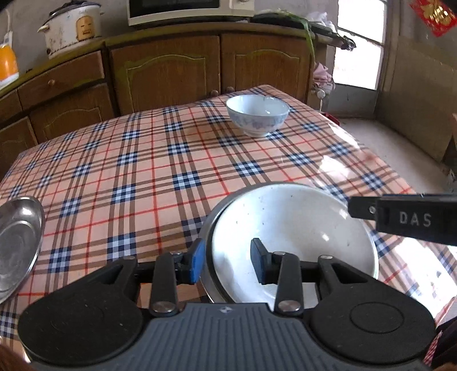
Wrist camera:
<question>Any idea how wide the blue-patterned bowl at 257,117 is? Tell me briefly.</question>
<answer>Best guess: 10.7cm.</answer>
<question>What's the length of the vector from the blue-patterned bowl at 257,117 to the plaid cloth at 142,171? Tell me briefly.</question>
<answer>My estimate is 21.4cm.</answer>
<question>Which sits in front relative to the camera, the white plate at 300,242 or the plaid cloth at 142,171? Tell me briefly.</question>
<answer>the white plate</answer>
